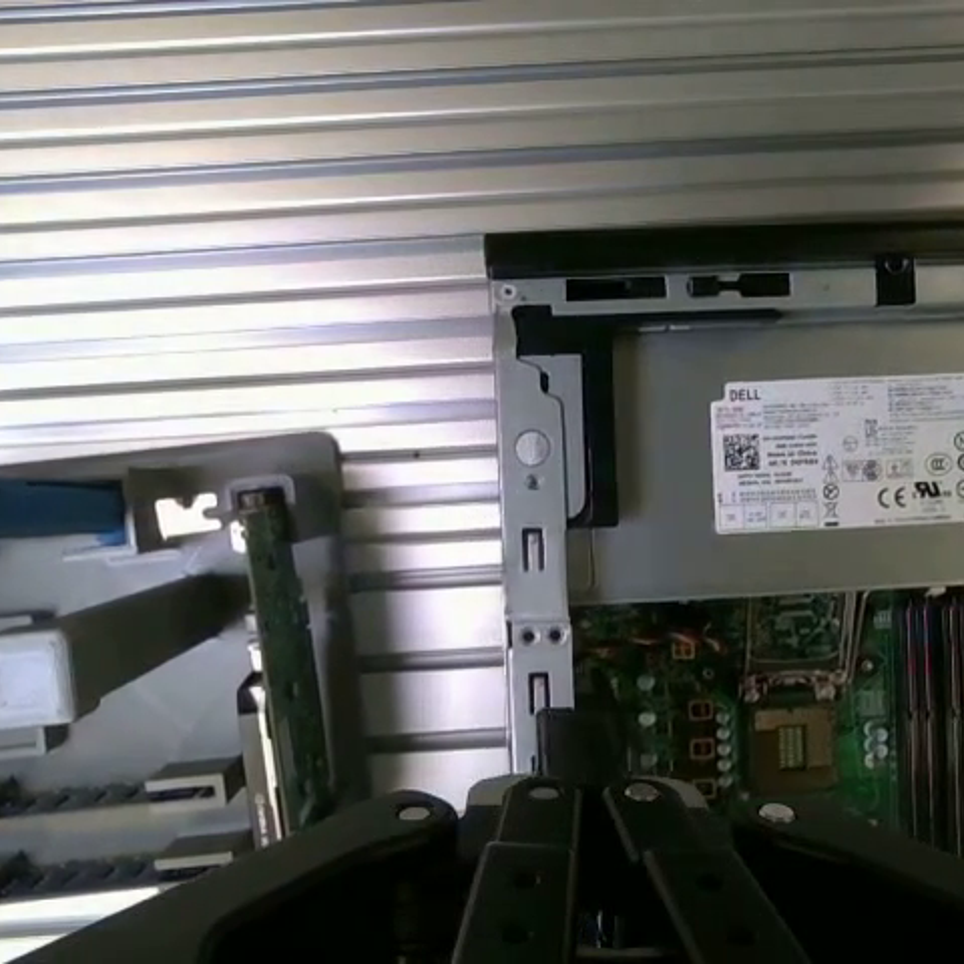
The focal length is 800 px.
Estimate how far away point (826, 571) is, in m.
0.23
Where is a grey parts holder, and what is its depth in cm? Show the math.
Position in the image: (73, 808)
Edge pixels: (100, 458), (147, 883)
Apparent size = sqrt((147 - 100)**2 + (883 - 458)**2) = 428 px
Physical size ~ 19.6 cm
Distance from the camera = focal length * physical size / apparent size = 800 * 19.6 / 428 = 36.6 cm
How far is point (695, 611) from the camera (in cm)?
36.2
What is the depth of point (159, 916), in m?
0.08
